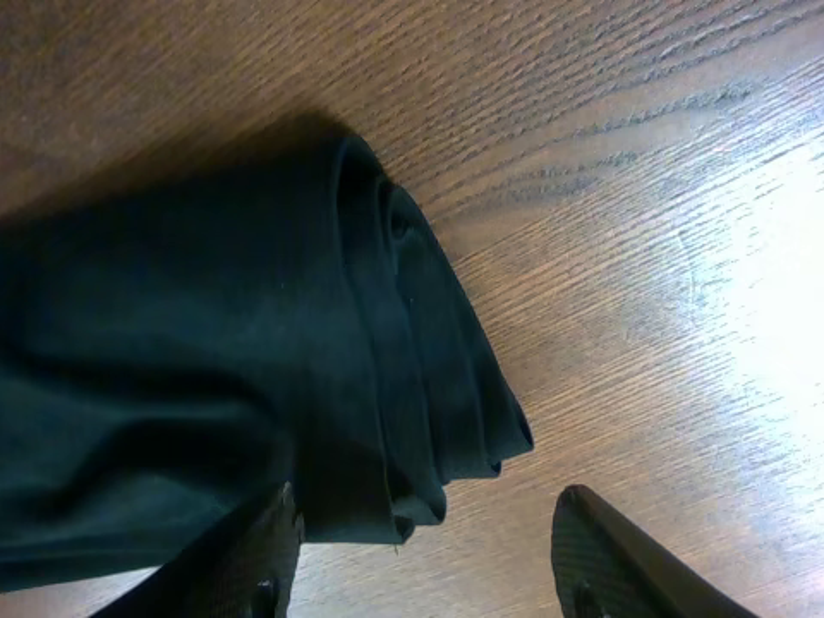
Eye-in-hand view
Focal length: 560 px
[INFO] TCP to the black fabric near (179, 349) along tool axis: 8.5 cm.
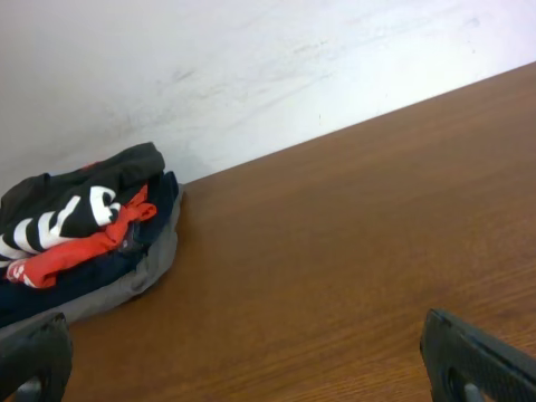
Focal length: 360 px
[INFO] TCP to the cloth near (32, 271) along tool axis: 24.3 cm.
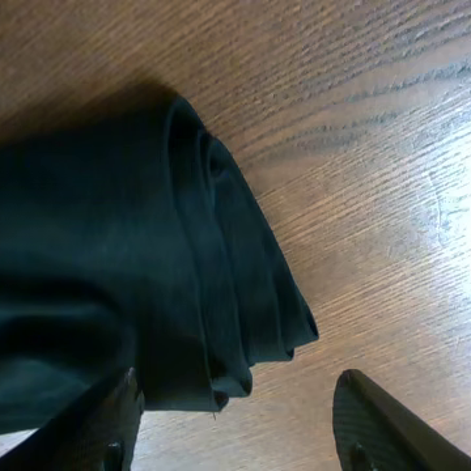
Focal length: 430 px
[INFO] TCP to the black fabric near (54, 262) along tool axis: 8.5 cm.
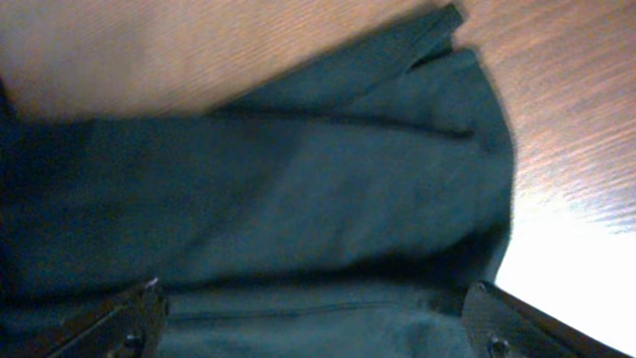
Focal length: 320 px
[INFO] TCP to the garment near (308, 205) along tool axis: 11.8 cm.
